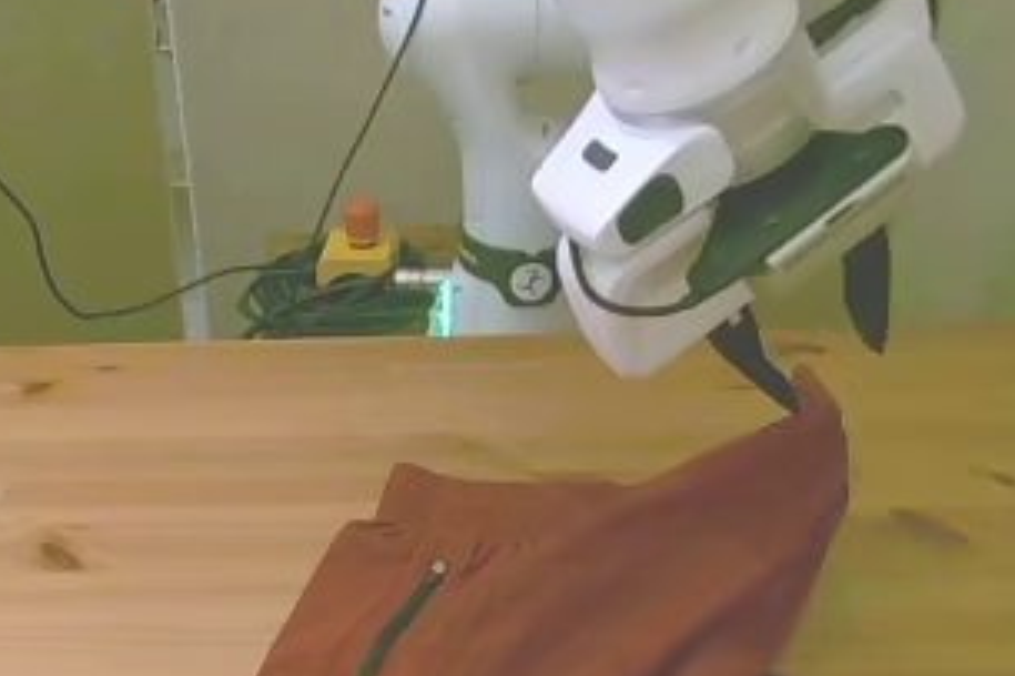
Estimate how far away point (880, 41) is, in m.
0.568
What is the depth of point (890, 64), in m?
0.573
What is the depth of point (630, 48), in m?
0.518
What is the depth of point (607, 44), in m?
0.523
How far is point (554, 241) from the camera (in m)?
0.607
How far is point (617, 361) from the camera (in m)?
0.609
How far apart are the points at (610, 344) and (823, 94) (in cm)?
13.7
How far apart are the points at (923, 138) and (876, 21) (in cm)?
6.1
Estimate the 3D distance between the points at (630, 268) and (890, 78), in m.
0.142
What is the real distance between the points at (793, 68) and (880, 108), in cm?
8.2
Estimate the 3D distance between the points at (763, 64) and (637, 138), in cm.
5.8
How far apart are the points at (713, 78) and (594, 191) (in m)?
0.069
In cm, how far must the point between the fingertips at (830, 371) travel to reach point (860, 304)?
4.1
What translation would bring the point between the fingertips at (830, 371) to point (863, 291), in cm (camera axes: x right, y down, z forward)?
0.2, -3.8, -3.8
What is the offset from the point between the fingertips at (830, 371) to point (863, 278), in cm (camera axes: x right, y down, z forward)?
0.0, -4.3, -4.3
